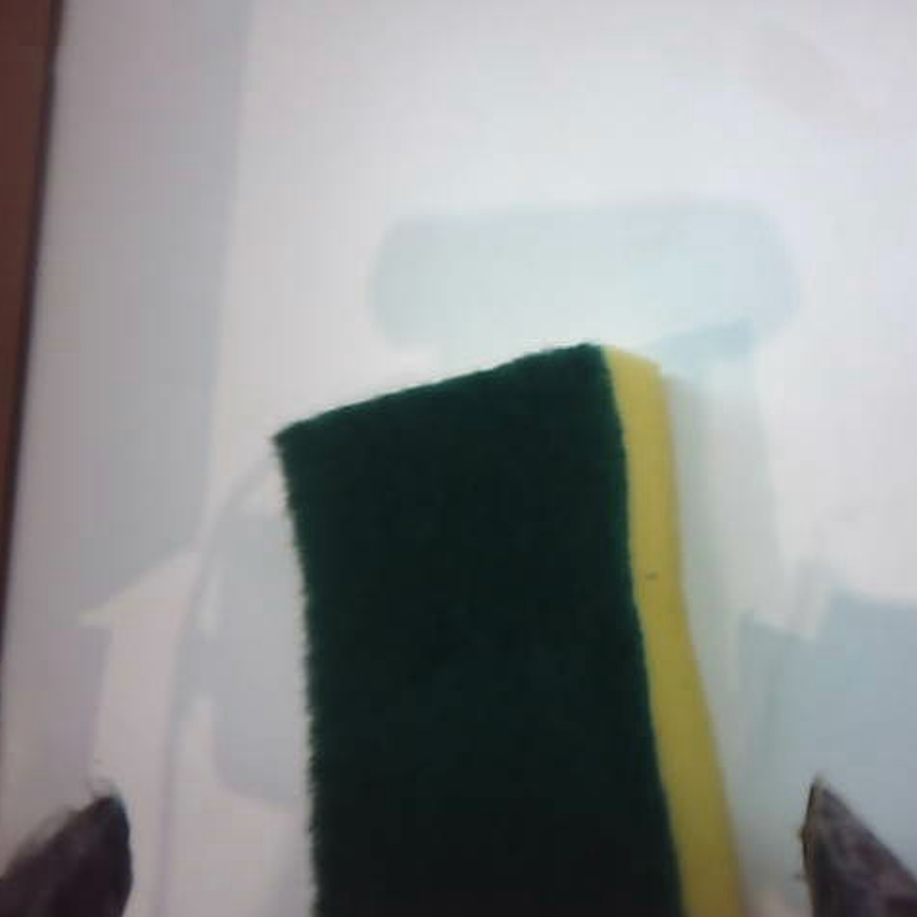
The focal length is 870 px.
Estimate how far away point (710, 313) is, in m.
0.163
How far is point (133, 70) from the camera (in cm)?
24.8
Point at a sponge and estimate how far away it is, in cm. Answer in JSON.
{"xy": [511, 766], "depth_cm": 14.3}
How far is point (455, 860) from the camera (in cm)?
14.6
